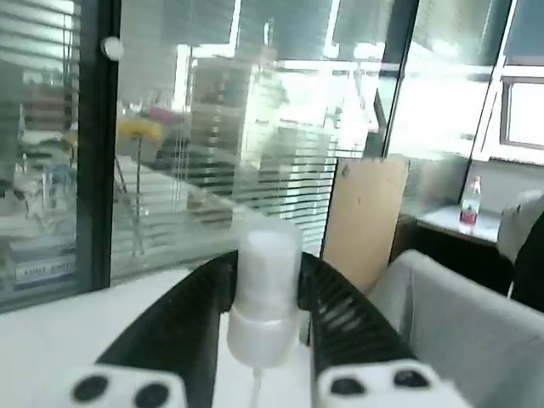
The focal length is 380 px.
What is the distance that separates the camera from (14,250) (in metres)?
0.601

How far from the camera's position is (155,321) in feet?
0.312

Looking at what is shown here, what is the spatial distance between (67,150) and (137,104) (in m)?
0.134

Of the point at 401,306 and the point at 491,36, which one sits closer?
the point at 401,306

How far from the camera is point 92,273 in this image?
2.227 feet

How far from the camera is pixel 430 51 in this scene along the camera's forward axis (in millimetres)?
1371

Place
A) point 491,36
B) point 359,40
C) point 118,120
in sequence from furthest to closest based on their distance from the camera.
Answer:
point 491,36 → point 359,40 → point 118,120

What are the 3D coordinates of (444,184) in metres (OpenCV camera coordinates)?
(0.779, -0.096, 1.828)

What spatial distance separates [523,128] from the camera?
1944 mm

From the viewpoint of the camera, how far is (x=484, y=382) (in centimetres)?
46.0

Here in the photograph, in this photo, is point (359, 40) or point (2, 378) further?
point (359, 40)

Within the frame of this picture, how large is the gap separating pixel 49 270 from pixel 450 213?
1.667m

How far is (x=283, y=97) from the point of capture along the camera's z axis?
913 millimetres

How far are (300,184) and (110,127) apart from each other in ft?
1.778

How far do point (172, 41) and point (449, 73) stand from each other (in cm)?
124.2

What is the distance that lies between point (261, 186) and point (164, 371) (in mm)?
863

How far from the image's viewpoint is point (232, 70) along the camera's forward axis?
78.2 cm

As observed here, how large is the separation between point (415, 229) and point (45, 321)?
148.1 centimetres

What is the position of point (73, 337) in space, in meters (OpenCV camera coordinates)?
(-0.305, 0.197, 0.568)

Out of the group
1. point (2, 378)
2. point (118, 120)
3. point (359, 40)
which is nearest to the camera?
point (2, 378)

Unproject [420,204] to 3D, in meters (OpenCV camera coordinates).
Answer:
(0.617, 0.001, 1.694)

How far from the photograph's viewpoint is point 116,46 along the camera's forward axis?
0.589m

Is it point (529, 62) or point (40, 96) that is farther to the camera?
point (529, 62)
